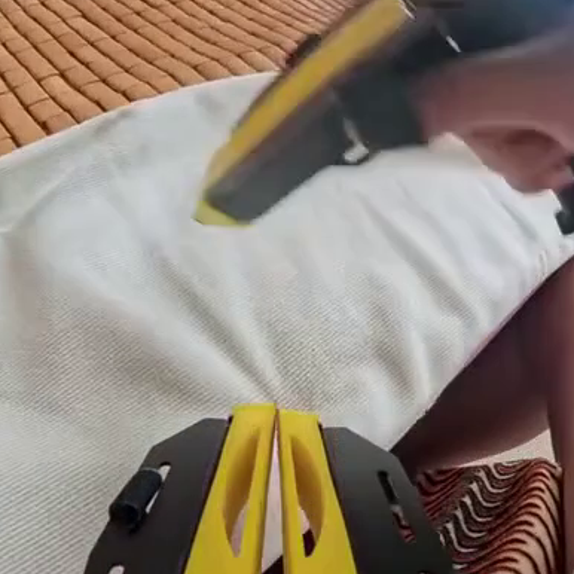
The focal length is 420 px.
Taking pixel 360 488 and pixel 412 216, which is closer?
pixel 360 488

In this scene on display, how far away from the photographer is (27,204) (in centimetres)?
22.2

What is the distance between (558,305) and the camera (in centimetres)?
33.8

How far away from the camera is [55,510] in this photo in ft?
0.46

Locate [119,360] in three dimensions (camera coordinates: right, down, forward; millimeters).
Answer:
(-79, 32, 186)

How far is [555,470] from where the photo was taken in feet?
0.78

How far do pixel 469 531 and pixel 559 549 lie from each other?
0.214ft

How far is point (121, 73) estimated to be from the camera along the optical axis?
13.44 inches

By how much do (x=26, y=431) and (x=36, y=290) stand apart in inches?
2.92

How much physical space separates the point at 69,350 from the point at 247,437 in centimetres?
12.4

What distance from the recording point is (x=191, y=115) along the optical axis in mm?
283

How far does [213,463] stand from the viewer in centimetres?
9.0

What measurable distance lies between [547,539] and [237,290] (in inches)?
9.63

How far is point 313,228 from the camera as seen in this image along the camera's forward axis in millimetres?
254

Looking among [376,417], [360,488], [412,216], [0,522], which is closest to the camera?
[360,488]

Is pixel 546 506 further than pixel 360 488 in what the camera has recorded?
Yes

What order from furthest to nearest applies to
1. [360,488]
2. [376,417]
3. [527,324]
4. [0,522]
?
[527,324]
[376,417]
[0,522]
[360,488]

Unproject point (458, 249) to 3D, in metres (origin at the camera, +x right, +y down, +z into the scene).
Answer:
(0.118, -0.030, 0.281)

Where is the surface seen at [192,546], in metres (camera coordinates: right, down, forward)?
(-0.018, 0.048, 0.067)

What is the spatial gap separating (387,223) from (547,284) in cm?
20.0

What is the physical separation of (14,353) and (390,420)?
19.4cm

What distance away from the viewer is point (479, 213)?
0.31m

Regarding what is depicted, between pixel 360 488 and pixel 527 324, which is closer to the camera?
pixel 360 488
